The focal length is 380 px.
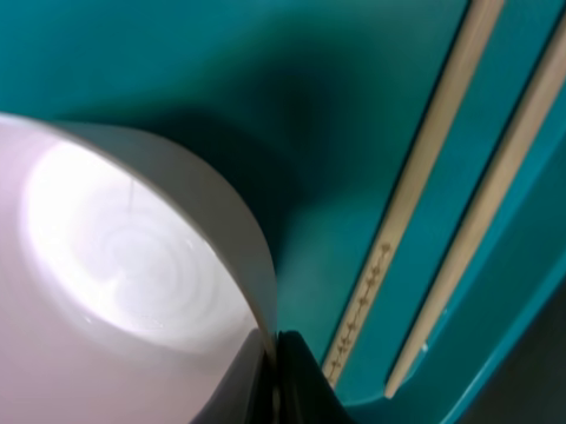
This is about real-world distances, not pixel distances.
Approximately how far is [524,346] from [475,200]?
0.183 feet

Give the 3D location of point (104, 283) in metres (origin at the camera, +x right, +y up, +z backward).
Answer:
(-0.066, -0.026, -0.140)

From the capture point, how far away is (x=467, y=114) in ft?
0.375

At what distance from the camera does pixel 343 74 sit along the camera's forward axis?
4.49 inches

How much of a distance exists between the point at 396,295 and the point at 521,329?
39 mm

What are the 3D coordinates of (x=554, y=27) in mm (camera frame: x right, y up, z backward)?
(73, 50, -104)

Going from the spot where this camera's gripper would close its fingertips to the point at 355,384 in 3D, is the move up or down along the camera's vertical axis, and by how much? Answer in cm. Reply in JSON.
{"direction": "down", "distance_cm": 3.6}

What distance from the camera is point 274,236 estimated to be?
13.6 cm

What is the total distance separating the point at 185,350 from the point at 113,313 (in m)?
0.031

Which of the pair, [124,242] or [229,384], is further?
[124,242]

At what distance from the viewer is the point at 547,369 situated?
12.8 centimetres

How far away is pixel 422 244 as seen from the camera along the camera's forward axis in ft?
0.430

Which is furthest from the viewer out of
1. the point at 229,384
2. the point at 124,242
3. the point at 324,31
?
the point at 124,242

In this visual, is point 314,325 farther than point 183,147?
Yes

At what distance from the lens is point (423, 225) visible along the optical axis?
0.128m

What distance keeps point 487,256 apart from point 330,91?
3.03 inches

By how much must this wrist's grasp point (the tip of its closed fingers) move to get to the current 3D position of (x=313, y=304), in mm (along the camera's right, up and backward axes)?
(14, 0, -50)

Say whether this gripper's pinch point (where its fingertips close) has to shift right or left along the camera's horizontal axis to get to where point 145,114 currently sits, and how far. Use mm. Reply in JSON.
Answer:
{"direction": "left", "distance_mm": 43}

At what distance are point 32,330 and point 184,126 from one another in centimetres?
9.0

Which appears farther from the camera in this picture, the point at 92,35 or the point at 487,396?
the point at 487,396

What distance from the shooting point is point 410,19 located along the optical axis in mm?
107

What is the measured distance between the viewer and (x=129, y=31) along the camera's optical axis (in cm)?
11.5

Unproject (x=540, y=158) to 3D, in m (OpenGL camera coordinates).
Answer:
(0.078, 0.016, -0.117)

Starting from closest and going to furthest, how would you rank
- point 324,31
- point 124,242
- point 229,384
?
point 229,384
point 324,31
point 124,242

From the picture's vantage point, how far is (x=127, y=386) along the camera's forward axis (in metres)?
0.141

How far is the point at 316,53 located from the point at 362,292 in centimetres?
8.2

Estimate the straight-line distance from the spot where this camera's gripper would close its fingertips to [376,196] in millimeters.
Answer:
61
